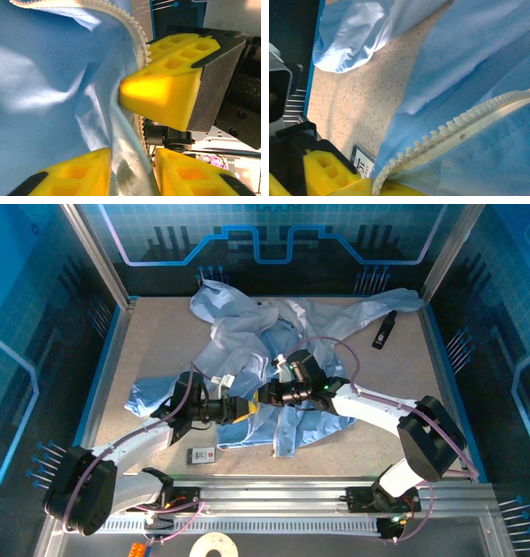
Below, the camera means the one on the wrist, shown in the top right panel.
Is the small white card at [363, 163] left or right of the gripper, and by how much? Left: 20 millimetres.
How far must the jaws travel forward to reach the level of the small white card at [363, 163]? 189 millimetres.
